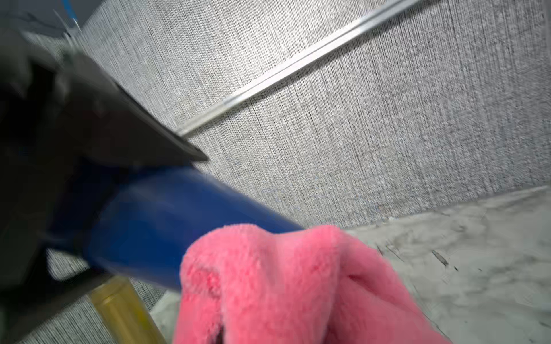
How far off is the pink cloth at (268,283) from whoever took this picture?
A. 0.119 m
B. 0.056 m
B. 0.056 m
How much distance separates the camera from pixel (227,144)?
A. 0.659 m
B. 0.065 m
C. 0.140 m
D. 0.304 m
A. 0.659 m
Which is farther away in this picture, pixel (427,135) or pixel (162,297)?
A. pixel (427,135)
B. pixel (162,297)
B. pixel (162,297)
